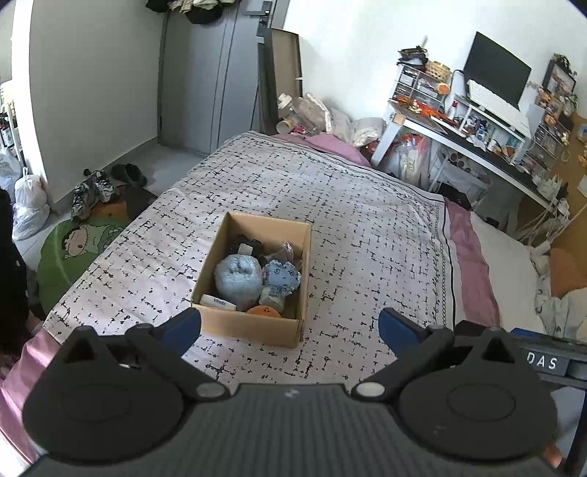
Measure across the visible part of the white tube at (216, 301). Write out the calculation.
Real size ≈ 5.2 cm
Edges: (200, 298), (236, 306)
Apparent size = sqrt((236 - 200)^2 + (306 - 298)^2) = 37 px
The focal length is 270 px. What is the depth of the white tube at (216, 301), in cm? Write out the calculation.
Distance = focal length * real size / apparent size = 270 * 5.2 / 37 = 37.9 cm
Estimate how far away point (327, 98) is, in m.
1.245
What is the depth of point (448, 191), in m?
1.260
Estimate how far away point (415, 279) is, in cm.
57.0
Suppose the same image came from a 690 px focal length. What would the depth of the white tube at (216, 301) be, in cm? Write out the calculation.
Distance = focal length * real size / apparent size = 690 * 5.2 / 37 = 97.0 cm
